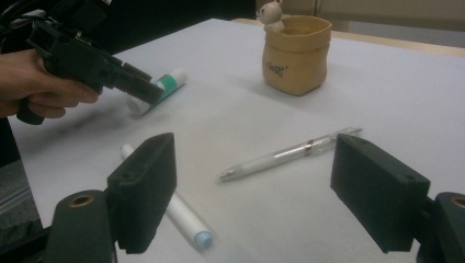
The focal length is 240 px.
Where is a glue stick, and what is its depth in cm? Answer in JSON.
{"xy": [171, 80], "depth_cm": 34.0}
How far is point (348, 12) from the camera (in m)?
1.554
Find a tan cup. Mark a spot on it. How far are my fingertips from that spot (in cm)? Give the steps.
Where the fingertips would meet: at (251, 145), depth: about 11.2 cm
Tan cup: at (296, 46), depth: about 26.3 cm
Ahead = object depth - fingertip depth = 26.3 - 11.2 = 15.1 cm
Right of the fingertips: about 6.3 cm
Down from the fingertips: about -10.1 cm
Distance = sqrt(ahead^2 + right^2 + down^2) = sqrt(15.1^2 + 6.3^2 + (-10.1)^2) = 19.2 cm
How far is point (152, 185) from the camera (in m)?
0.075
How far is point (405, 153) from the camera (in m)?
0.213
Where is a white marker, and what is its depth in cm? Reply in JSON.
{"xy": [189, 225], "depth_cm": 17.5}
